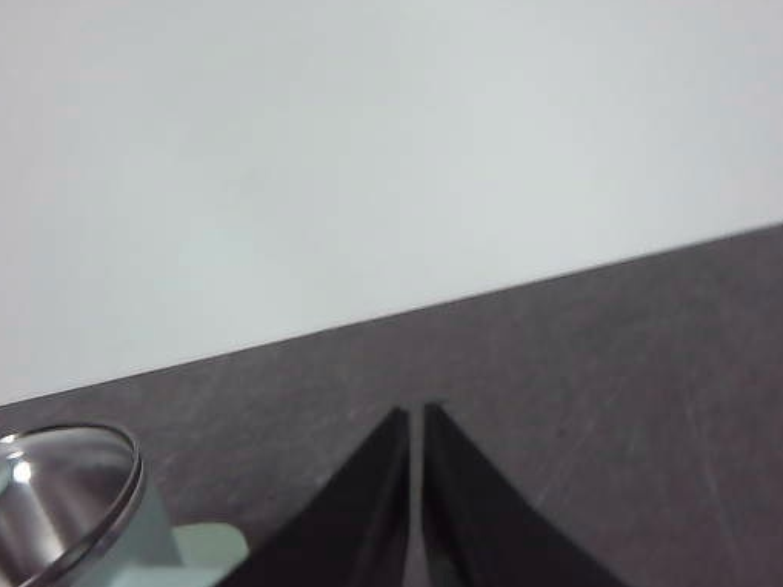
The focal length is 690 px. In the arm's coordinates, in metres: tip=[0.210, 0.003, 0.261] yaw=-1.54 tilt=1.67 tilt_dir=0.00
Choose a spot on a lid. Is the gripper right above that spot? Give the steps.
Lid: pixel (17, 518)
Where the gripper would land: below the image
Error right in the image ≈ -0.242 m
Error up in the image ≈ 0.206 m
Image right, in the arm's axes = (cos(yaw), sin(yaw)) = (cos(-1.54), sin(-1.54)) = (0.031, -1.000)
Image up, in the arm's axes = (-sin(yaw), cos(yaw)) = (1.000, 0.031)
Move = error right · image right + error up · image up = -0.242 · (0.031, -1.000) + 0.206 · (1.000, 0.031) = (0.198, 0.248) m
Goal = tip + move = (0.210, 0.003) + (0.198, 0.248) = (0.408, 0.251) m
Distance to move = √(0.198² + 0.248²) = 0.317 m
Lined up (within 0.02 m)? 0.317 ≥ 0.02, so no
